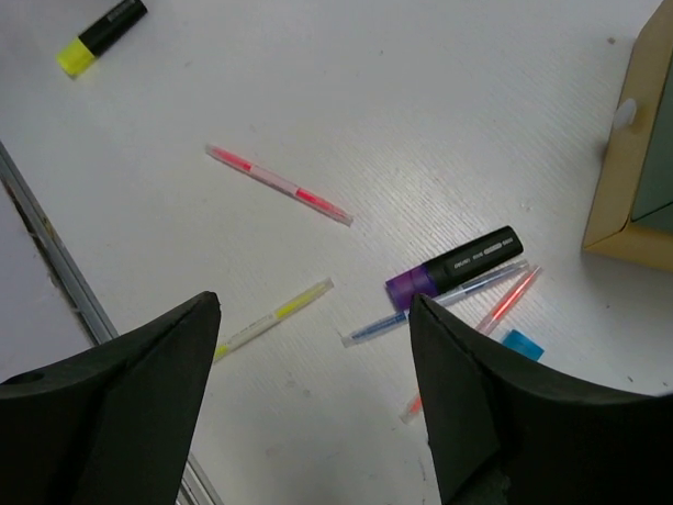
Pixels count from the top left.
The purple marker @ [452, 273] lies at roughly 12.7 in from the camera.
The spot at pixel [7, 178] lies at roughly 17.1 in from the camera.
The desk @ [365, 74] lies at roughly 15.1 in from the camera.
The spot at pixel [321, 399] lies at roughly 13.3 in from the camera.
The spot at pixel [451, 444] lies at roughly 3.9 in from the camera.
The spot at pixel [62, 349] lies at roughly 15.0 in from the camera.
